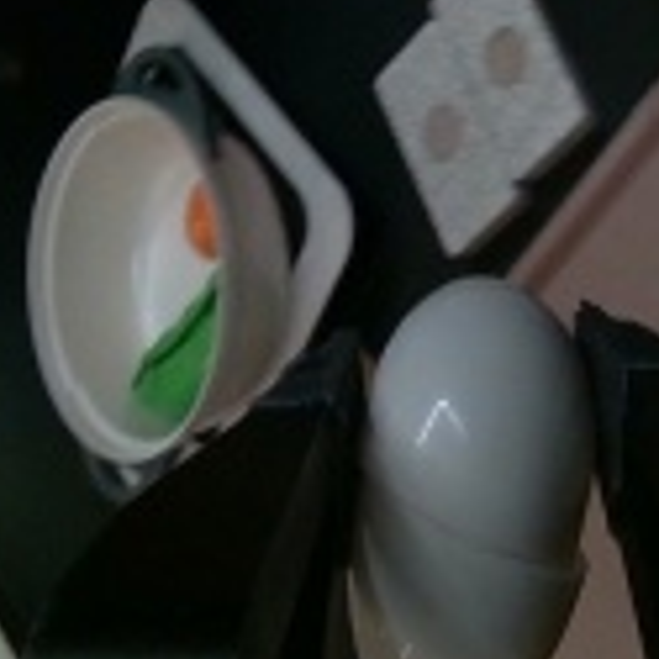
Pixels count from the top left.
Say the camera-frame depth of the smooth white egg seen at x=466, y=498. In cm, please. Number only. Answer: 11.2
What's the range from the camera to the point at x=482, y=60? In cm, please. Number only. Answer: 33.0
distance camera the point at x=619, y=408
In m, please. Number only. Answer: 0.116
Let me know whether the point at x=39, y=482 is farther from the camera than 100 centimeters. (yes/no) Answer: No
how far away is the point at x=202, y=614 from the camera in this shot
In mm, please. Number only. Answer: 77
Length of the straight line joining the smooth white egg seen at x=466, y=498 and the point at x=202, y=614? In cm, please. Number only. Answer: 4.6
